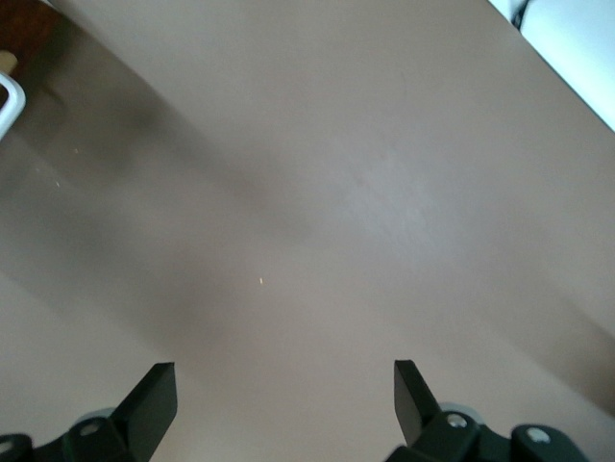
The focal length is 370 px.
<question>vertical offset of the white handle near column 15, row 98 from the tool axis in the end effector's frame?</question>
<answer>Up 167 mm</answer>
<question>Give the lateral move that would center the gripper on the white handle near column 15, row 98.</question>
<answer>Left 276 mm</answer>
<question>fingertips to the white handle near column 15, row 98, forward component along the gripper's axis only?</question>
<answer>Around 222 mm</answer>
